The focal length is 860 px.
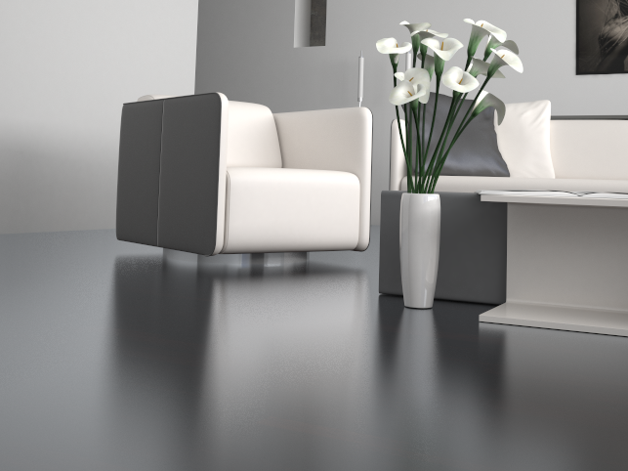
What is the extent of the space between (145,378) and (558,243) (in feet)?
4.36

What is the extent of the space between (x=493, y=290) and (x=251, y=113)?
184cm

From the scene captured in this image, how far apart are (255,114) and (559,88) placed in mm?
3093

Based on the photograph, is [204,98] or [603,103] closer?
[204,98]

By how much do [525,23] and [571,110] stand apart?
2.45 ft

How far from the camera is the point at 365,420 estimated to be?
1.27 m

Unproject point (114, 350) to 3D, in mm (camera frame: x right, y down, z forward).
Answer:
(-384, 217, 1706)

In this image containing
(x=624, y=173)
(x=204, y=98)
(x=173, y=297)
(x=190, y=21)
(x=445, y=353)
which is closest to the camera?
(x=445, y=353)

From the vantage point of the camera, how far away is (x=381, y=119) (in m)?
6.93

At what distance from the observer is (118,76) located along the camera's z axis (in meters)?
5.37

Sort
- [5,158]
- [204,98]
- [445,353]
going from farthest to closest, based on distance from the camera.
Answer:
1. [5,158]
2. [204,98]
3. [445,353]

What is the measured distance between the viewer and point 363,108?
3611mm

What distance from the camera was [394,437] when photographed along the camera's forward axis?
3.93 feet

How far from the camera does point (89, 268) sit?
3136 mm

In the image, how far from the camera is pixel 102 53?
206 inches

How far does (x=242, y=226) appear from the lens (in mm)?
3257

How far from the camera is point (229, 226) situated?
3226 millimetres

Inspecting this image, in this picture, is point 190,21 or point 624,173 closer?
point 624,173

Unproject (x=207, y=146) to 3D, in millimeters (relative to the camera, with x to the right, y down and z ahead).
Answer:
(-401, -336, 3224)

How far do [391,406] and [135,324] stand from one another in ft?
2.70

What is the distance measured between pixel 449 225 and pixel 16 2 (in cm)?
315

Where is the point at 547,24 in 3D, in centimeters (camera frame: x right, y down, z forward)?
(174, -156, 625)

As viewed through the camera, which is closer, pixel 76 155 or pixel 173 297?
pixel 173 297
